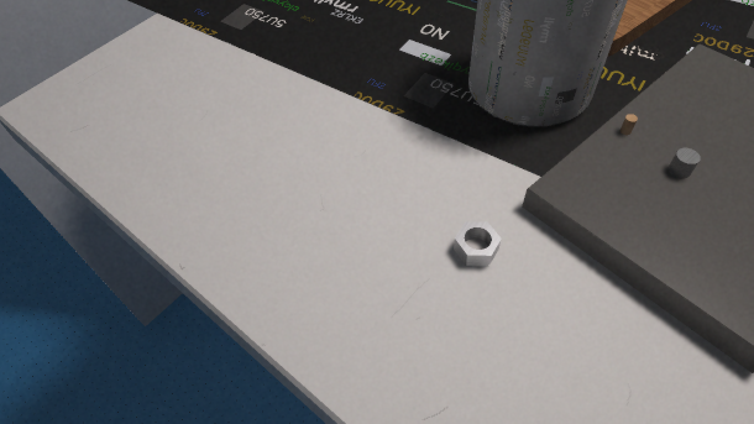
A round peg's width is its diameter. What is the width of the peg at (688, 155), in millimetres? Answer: 11
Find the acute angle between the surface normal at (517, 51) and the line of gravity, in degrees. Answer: 90
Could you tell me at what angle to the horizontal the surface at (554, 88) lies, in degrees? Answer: 90
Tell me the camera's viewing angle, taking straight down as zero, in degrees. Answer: 36
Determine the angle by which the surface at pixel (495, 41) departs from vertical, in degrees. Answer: 0
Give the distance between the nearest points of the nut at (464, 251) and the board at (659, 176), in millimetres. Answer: 26
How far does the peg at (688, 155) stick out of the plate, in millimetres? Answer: 11
